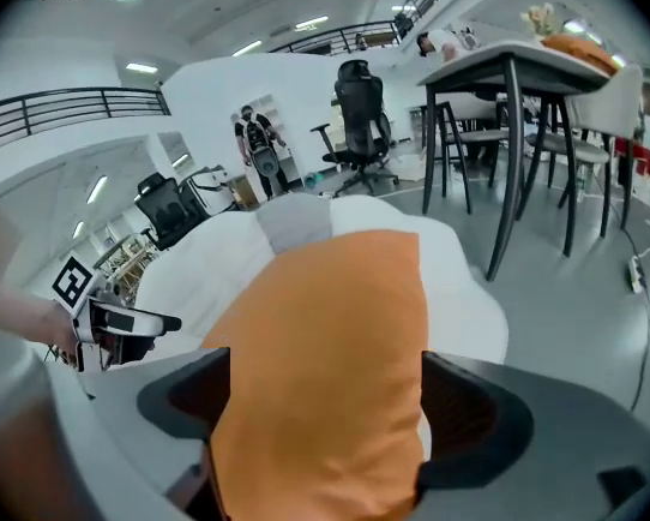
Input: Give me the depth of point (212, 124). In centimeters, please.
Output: Approximately 287.2 cm.
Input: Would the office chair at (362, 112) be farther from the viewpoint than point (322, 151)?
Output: No
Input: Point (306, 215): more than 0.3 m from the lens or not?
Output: Yes
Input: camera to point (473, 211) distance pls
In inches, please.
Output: That's 37.1 in.
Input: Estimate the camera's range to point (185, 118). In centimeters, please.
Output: Looks like 270.9 cm.
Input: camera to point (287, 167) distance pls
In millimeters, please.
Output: Point (287, 167) sits about 3356 mm away.
